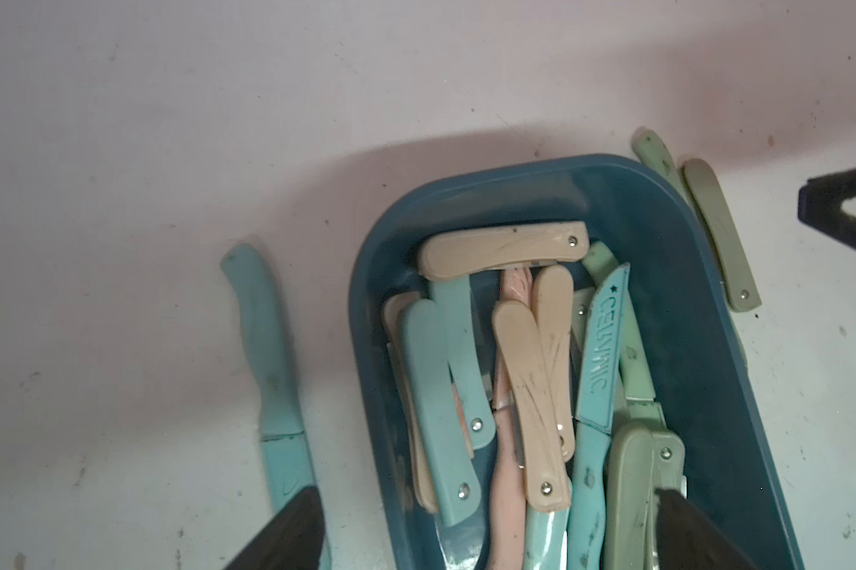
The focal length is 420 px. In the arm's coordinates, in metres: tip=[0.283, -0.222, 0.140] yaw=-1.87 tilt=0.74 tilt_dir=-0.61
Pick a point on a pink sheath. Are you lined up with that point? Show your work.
Pink sheath: at (508, 506)
Where the gripper would land if lowered straight down: (420, 443)
Offset right in the picture: about 0.046 m
Offset up in the picture: about -0.030 m
Picture right, in the arm's axes = (cos(yaw), sin(yaw)) = (cos(-1.87), sin(-1.87)) = (-0.295, -0.956)
Picture up, in the arm's axes = (-sin(yaw), cos(yaw)) = (0.956, -0.295)
Move = offset right * picture right + offset up * picture up = 0.046 * (-0.295, -0.956) + (-0.030) * (0.956, -0.295) = (-0.042, -0.035) m
Target = tip + move = (0.283, -0.222) + (-0.042, -0.035) = (0.241, -0.257) m
Distance to move = sqrt((-0.042)^2 + (-0.035)^2) = 0.055 m
Lined up (within 0.02 m)? 0.055 >= 0.02, so no
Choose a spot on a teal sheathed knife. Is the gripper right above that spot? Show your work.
Teal sheathed knife: at (601, 348)
Where the gripper would land if lowered straight down: (420, 443)
Offset right in the picture: about 0.096 m
Offset up in the picture: about 0.042 m
Picture right, in the arm's axes = (cos(yaw), sin(yaw)) = (cos(-1.87), sin(-1.87)) = (-0.295, -0.956)
Picture up, in the arm's axes = (-sin(yaw), cos(yaw)) = (0.956, -0.295)
Move = offset right * picture right + offset up * picture up = 0.096 * (-0.295, -0.956) + 0.042 * (0.956, -0.295) = (0.012, -0.104) m
Target = tip + move = (0.283, -0.222) + (0.012, -0.104) = (0.295, -0.326) m
Distance to move = sqrt(0.012^2 + (-0.104)^2) = 0.105 m
Lined up (within 0.02 m)? 0.105 >= 0.02, so no
